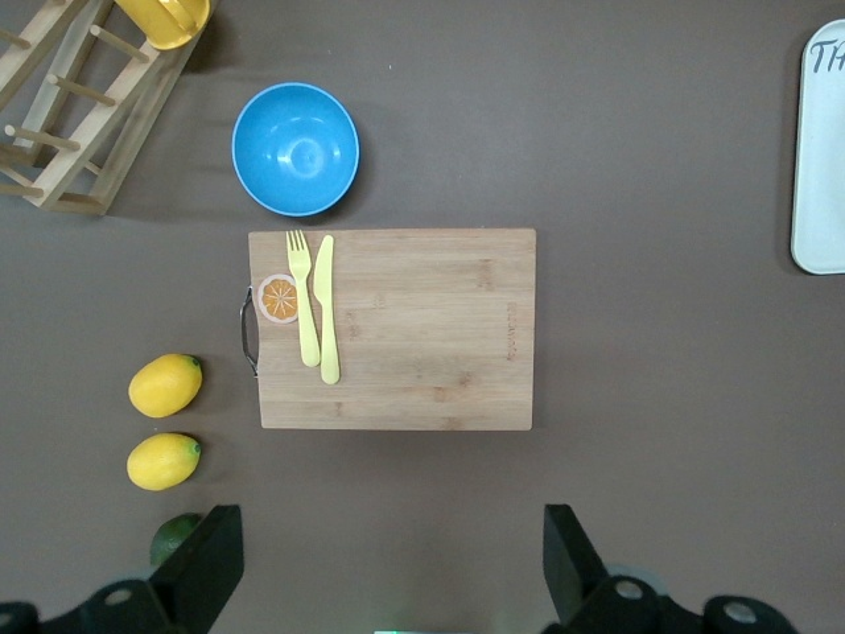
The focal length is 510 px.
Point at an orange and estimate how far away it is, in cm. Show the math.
Position in the image: (277, 291)
Endpoints: (277, 274), (277, 322)
Size in the image = 322 - 274 = 48 px
Real size ≈ 5.7 cm
Distance from the camera = focal length × real size / size in the image = 510 × 5.7 / 48 = 60.6 cm
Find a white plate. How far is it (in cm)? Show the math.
Position in the image: (820, 161)
Endpoints: (818, 29), (818, 274)
Size in the image = 274 - 29 = 245 px
Real size ≈ 26.0 cm
Distance from the camera = focal length × real size / size in the image = 510 × 26.0 / 245 = 54.1 cm
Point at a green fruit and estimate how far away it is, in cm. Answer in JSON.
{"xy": [174, 527], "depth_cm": 62.2}
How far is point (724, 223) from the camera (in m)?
0.58
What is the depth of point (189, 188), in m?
0.59
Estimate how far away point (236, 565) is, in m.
0.15
